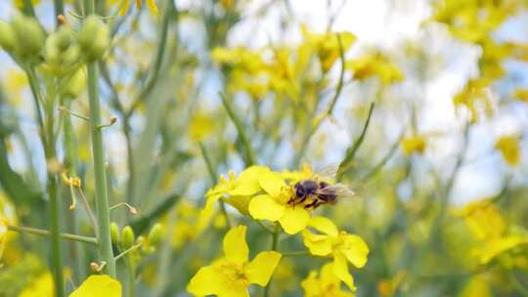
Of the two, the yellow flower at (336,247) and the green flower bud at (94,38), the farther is the yellow flower.
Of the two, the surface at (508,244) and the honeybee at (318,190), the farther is the surface at (508,244).
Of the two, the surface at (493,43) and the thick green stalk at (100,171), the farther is the surface at (493,43).
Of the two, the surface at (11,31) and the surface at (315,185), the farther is the surface at (315,185).
